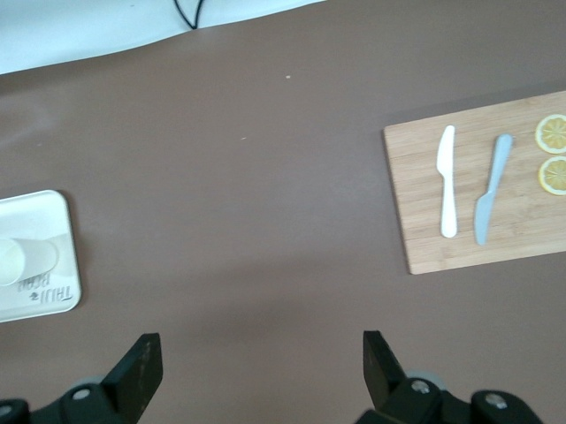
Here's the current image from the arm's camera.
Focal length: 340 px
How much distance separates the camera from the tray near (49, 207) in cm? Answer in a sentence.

Seen from the camera, the tray near (49, 207) lies at a depth of 61.6 centimetres.

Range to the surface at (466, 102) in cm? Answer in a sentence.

From the viewpoint of this photo, the surface at (466, 102) is 54.1 centimetres away.

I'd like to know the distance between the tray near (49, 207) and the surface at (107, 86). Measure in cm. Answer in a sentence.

distance from the tray near (49, 207) to the surface at (107, 86) is roughly 24.3 centimetres

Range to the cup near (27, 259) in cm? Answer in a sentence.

The z-distance from the camera to the cup near (27, 259) is 53.9 centimetres.

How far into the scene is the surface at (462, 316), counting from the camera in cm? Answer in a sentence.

The image puts the surface at (462, 316) at a depth of 53.5 centimetres.

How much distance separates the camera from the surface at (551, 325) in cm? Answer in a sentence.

The surface at (551, 325) has a depth from the camera of 52.1 centimetres.

